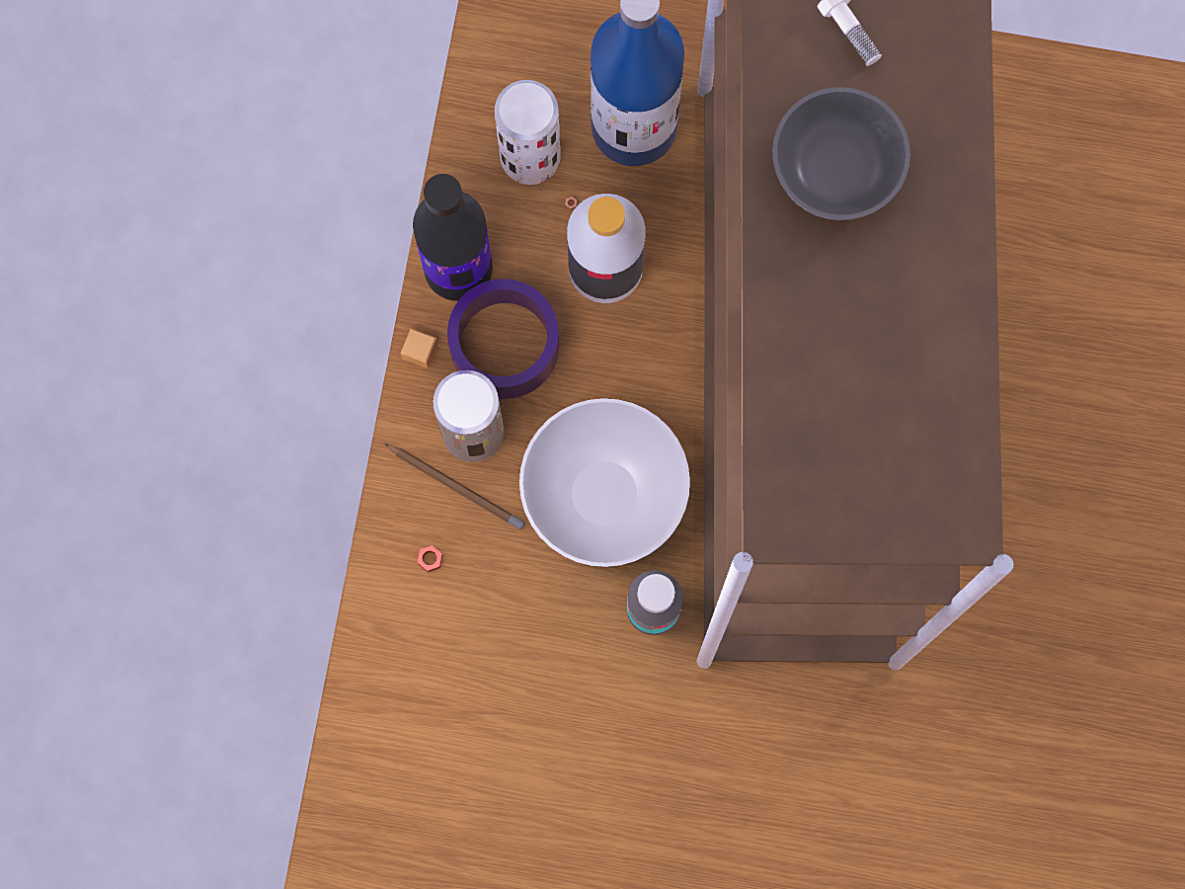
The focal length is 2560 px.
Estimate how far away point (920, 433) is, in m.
1.608
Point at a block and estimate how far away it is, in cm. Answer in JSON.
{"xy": [419, 348], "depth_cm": 219.5}
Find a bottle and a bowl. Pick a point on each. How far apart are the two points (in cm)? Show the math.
Bottle: pixel (654, 603), depth ≈ 207.0 cm
Bowl: pixel (840, 153), depth ≈ 163.9 cm
Offset in the image plane ≈ 33.3 cm
Depth offset = 207.0 − 163.9 = 43.1 cm
Total distance = √(offset in the image plane² + depth offset²) = √(33.3² + 43.1²) = 54.5 cm
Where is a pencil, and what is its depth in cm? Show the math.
Position in the image: (456, 487)
Opposite edges: (384, 443), (522, 526)
Span in pixels = √((522 − 384)² + (526 − 443)²) = 161 px
Physical span ≈ 13.9 cm
Depth = focal length × physical span ÷ span in pixels = 2560 × 13.9 ÷ 161 = 221.0 cm
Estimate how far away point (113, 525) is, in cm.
313.7
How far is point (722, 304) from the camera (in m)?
2.019
